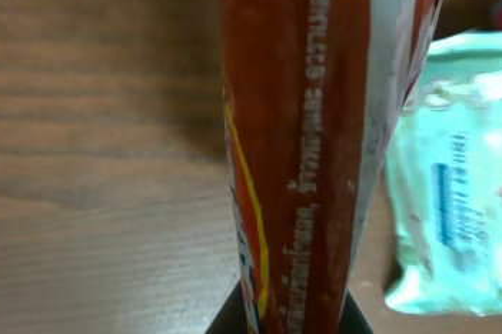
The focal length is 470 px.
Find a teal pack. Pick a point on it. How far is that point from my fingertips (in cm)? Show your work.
Where the fingertips would meet: at (281, 299), depth: about 9.5 cm
Teal pack: at (479, 270), depth: about 18.1 cm
Ahead = object depth - fingertip depth = 18.1 - 9.5 = 8.6 cm
Right of the fingertips: about 7.7 cm
Down from the fingertips: about 1.9 cm
Distance = sqrt(ahead^2 + right^2 + down^2) = sqrt(8.6^2 + 7.7^2 + 1.9^2) = 11.7 cm
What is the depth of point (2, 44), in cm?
18.7
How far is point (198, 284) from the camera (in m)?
0.207
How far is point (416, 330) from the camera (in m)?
0.227
